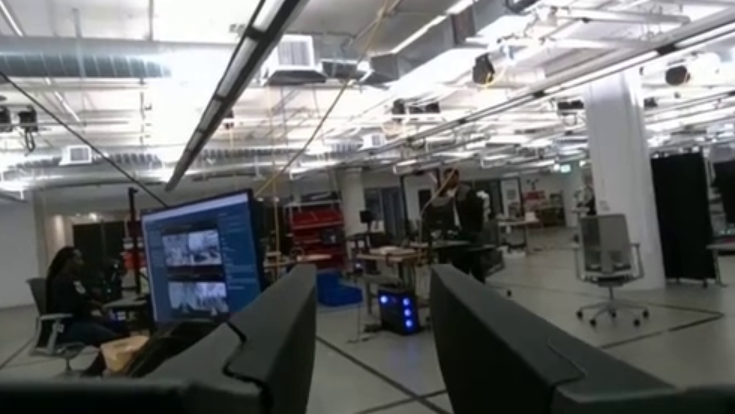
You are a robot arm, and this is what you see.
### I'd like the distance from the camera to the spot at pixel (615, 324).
5.00m

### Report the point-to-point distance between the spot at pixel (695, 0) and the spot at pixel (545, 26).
1.32m

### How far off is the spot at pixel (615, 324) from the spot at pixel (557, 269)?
1.47m

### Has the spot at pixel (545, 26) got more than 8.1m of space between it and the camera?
no

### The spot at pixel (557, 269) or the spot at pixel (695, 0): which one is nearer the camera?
the spot at pixel (695, 0)

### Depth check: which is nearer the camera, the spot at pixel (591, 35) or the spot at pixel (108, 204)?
the spot at pixel (591, 35)

